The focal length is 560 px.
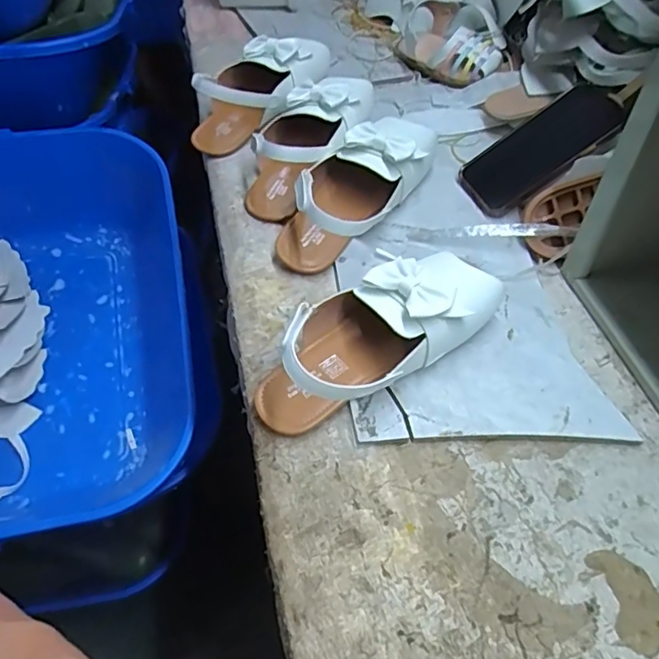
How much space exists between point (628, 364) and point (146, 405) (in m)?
0.625

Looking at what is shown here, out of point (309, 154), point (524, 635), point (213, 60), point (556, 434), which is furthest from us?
point (213, 60)

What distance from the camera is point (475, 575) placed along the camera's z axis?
0.356 m

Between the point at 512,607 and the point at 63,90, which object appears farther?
the point at 63,90

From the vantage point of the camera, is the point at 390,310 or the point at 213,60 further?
the point at 213,60

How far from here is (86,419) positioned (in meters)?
0.804

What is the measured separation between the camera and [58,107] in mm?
891

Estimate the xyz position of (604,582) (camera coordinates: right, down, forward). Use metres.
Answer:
(0.173, 0.159, 0.355)

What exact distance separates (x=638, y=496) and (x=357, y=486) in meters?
0.193

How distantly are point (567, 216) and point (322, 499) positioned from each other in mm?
333

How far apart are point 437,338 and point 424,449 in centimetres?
8.2

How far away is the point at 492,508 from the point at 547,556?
0.142 ft

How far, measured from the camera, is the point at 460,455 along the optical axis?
1.336 ft

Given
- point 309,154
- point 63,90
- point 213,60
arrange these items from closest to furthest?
point 309,154 < point 213,60 < point 63,90

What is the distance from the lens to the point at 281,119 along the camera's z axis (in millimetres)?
577

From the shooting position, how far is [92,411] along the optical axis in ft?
2.655

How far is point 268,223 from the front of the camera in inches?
21.32

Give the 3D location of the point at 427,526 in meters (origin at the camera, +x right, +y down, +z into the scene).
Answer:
(0.065, 0.132, 0.375)

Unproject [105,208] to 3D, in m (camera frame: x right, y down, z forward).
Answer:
(-0.364, -0.196, 0.913)

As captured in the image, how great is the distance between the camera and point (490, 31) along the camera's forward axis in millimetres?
662

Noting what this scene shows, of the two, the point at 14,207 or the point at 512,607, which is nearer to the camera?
the point at 512,607

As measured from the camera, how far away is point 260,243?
526 mm

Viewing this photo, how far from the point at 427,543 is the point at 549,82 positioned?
1.670 feet
